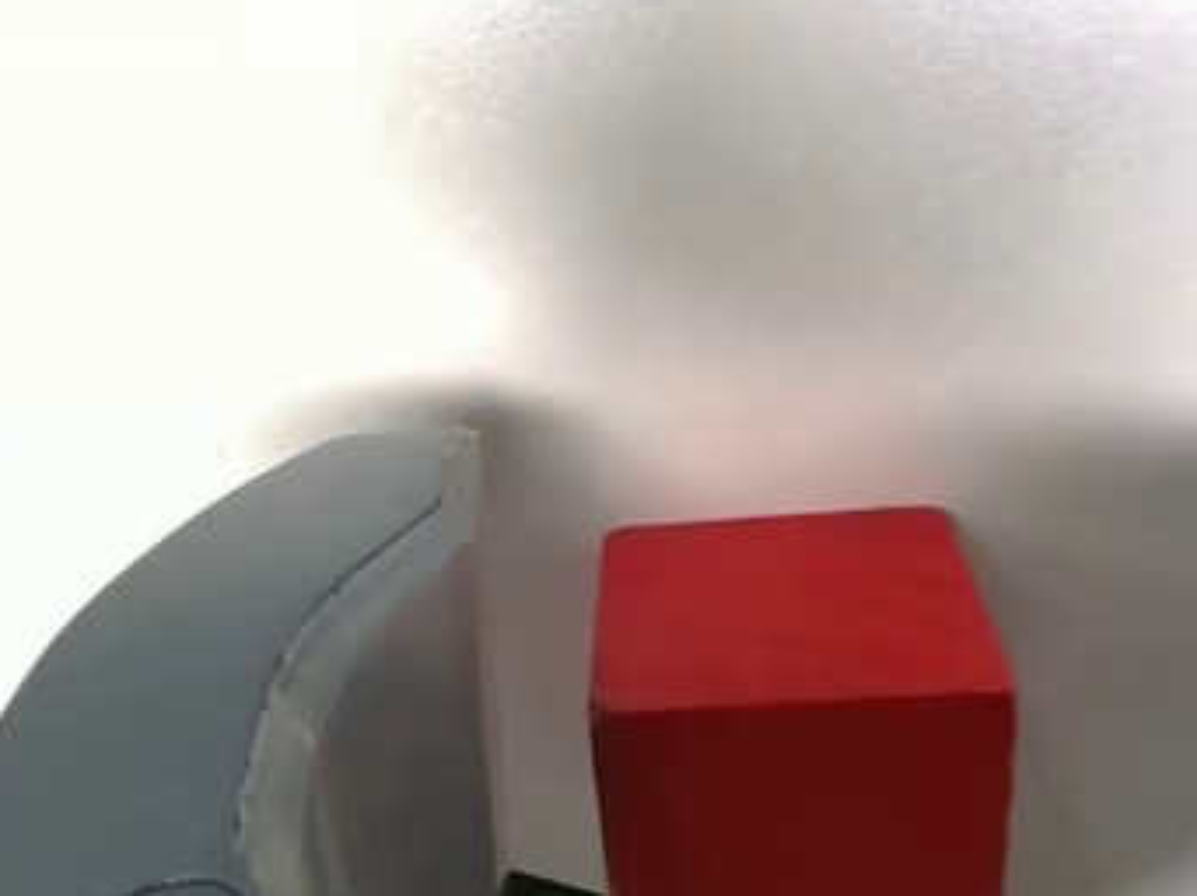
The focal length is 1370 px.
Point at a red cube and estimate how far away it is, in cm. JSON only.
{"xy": [803, 785], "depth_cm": 12.6}
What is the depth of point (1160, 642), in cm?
16.4
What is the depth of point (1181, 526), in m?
0.156
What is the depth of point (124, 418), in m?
0.167
